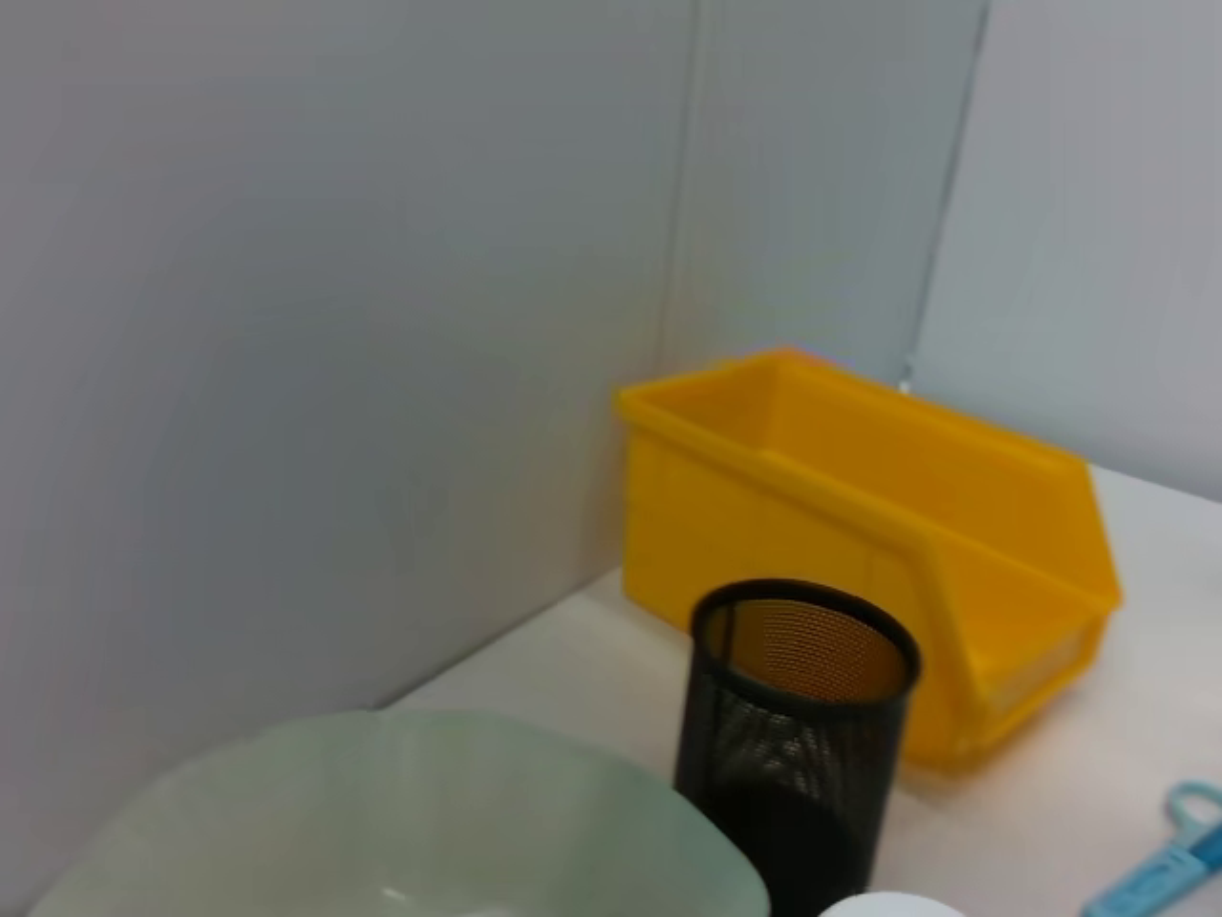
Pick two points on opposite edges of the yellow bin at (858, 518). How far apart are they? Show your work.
True size ≈ 24.4 cm
Edges: (623, 473), (1097, 651)
Apparent size = √((1097 − 623)² + (651 − 473)²) = 506 px
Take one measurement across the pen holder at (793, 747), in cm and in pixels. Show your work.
True size ≈ 7.5 cm
Edges: (681, 723), (891, 773)
Apparent size = √((891 − 681)² + (773 − 723)²) = 216 px
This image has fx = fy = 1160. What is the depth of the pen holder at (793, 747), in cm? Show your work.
Depth = focal length × true size ÷ apparent size = 1160 × 7.5 ÷ 216 = 40.3 cm
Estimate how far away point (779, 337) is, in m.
0.75
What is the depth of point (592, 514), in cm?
62.7
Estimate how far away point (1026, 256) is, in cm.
90.0
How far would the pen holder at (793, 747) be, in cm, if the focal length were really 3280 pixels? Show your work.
Depth = focal length × true size ÷ apparent size = 3280 × 7.5 ÷ 216 = 113.9 cm
